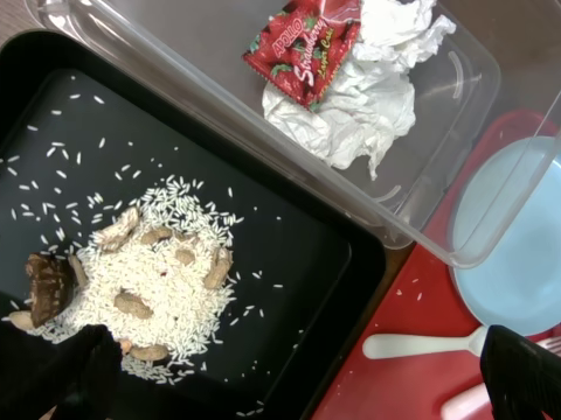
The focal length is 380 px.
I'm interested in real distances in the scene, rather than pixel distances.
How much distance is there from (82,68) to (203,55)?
0.08 meters

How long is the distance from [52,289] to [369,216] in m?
0.23

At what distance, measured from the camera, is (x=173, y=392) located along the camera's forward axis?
286 mm

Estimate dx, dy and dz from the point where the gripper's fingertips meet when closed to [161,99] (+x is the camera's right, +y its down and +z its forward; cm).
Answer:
(-7.5, -10.0, 13.5)

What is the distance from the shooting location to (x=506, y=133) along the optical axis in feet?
0.86

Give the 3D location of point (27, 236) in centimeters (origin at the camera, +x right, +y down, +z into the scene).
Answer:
(-16.2, 1.7, 25.0)

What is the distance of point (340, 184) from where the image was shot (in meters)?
0.20

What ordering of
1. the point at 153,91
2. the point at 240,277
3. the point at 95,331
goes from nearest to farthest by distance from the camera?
the point at 95,331
the point at 153,91
the point at 240,277

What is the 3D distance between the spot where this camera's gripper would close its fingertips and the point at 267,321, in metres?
0.21

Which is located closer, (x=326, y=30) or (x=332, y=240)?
(x=326, y=30)

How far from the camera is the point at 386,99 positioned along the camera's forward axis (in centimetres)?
28.1

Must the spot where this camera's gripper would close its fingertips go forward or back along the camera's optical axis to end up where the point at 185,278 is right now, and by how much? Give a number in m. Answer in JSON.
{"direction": "forward", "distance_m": 0.175}

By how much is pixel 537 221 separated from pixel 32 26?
0.43m

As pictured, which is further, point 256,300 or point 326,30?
point 256,300

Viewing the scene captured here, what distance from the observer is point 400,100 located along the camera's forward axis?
0.28 meters

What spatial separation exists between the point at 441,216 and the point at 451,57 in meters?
0.14

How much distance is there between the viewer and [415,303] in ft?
1.08

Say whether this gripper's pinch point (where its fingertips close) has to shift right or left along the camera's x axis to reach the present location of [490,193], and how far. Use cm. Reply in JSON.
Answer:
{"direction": "right", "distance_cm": 13.0}

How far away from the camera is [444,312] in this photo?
1.109ft

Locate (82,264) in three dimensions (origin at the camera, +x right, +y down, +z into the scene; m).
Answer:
(-0.131, 0.036, 0.257)

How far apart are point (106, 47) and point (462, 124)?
0.28 m

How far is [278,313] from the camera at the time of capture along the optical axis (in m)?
0.30

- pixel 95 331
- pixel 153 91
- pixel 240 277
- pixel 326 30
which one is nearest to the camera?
pixel 95 331

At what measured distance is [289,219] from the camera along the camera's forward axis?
292 millimetres

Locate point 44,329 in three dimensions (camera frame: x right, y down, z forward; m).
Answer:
(-0.156, 0.080, 0.259)

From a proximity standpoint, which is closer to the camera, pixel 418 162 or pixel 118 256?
pixel 118 256

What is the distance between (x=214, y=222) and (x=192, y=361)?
4.18 inches
